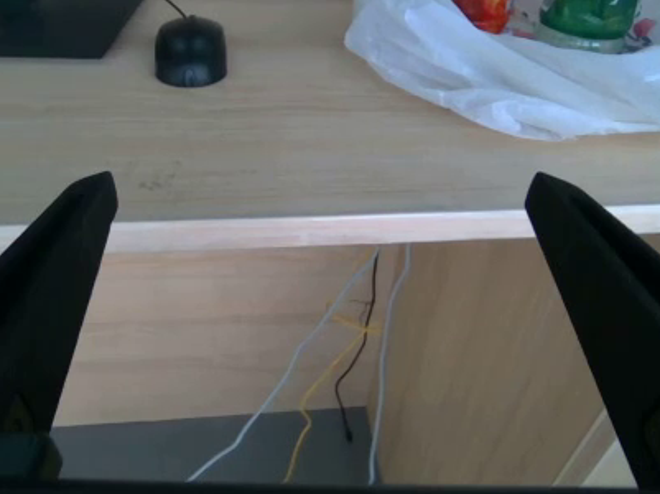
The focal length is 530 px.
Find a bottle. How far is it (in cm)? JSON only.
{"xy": [591, 5], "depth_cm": 40.5}
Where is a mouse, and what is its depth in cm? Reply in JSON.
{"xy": [190, 43], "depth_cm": 36.3}
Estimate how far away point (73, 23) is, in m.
0.426
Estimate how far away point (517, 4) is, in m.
0.451
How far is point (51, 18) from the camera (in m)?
0.432
